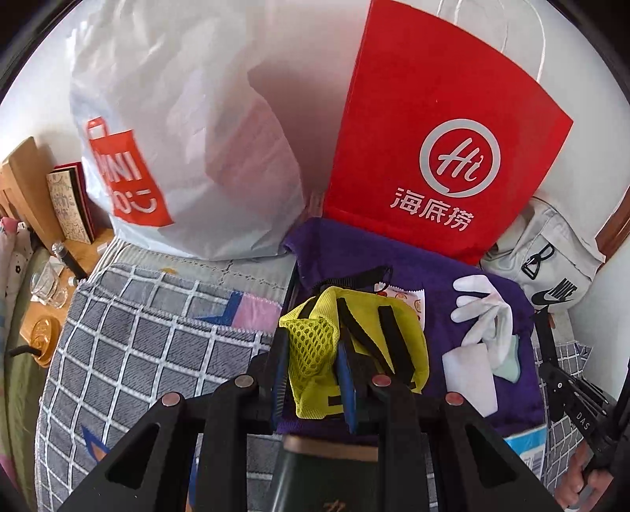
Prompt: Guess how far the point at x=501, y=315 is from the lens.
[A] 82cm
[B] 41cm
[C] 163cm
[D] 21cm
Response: D

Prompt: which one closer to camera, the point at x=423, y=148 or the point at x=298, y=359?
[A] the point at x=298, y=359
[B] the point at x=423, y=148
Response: A

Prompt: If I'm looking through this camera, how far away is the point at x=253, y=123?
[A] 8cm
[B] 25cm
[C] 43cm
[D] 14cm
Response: D

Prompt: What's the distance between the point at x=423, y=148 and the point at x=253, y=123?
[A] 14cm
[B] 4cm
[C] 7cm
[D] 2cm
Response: A

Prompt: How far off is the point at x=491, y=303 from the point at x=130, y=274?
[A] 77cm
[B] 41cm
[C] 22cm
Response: B

